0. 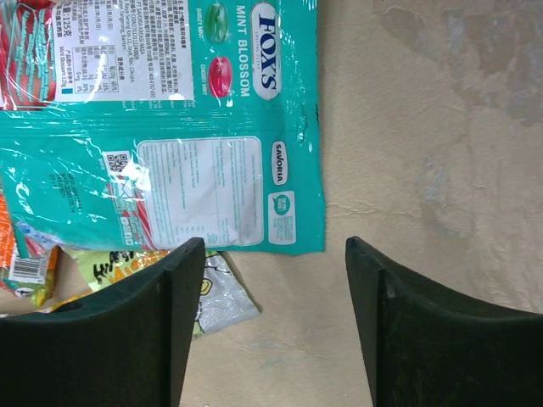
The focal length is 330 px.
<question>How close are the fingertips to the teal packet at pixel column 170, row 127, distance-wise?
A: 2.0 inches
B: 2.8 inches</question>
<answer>B</answer>
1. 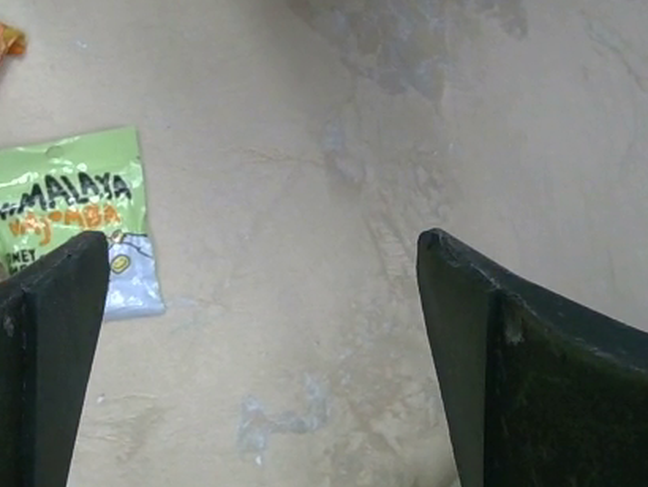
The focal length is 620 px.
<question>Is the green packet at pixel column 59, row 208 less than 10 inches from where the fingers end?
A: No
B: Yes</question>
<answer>B</answer>
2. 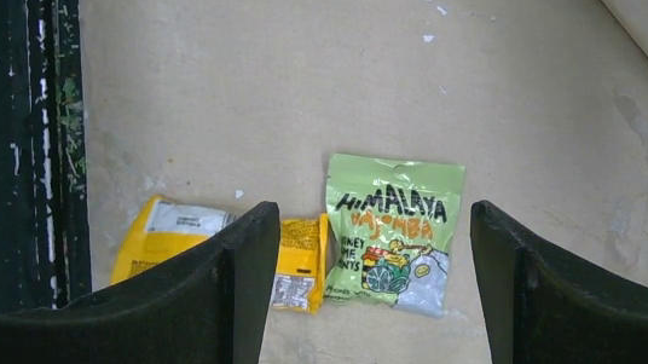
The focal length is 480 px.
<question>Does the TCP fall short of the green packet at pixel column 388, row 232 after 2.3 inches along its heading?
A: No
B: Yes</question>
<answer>B</answer>
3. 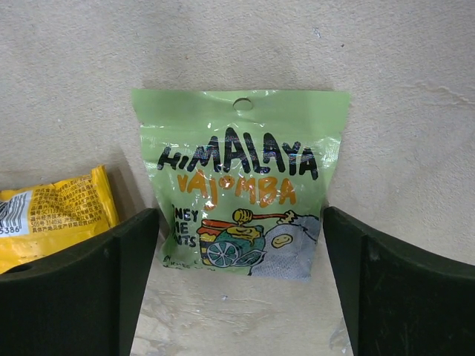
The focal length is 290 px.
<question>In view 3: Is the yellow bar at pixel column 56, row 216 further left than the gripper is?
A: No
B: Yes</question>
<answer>B</answer>
